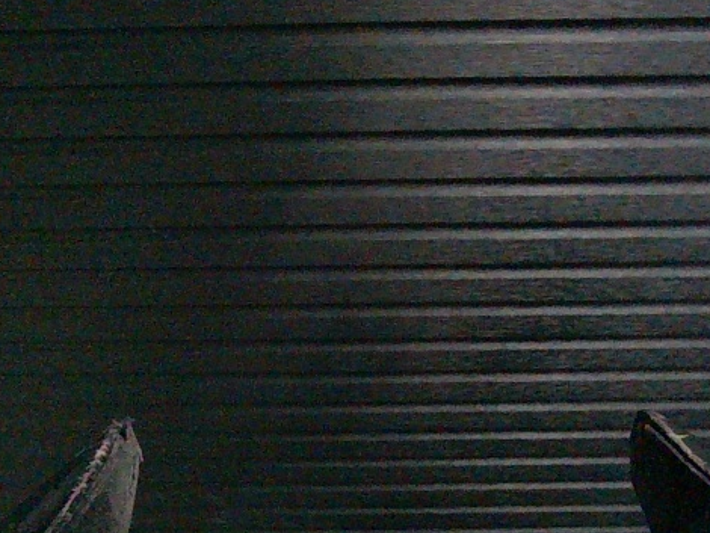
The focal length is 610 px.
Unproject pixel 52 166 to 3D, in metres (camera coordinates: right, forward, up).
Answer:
(-0.140, 0.278, 0.046)

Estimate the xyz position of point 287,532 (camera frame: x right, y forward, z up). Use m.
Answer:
(-0.045, 0.400, -0.180)

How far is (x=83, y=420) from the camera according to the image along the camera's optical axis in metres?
0.343

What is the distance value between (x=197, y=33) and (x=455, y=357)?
0.680 ft

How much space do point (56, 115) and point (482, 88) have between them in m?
0.188

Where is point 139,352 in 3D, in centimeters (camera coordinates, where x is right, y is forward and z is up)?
(-11.8, 32.6, -4.7)

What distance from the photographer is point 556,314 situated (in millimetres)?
328

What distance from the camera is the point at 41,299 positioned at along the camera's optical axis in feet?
1.013

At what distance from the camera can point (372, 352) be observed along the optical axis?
13.15 inches

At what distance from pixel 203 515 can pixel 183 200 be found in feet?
0.722

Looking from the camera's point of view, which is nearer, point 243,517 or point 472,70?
point 472,70

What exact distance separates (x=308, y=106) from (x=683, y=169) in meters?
0.176

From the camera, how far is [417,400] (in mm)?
353

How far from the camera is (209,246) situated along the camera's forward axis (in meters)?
0.300

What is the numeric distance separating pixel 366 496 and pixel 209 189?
0.224 meters

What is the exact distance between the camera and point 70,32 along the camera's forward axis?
25.5 cm

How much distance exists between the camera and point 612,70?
10.68 inches

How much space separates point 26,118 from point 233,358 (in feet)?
0.508

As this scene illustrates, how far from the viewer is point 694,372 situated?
1.140ft
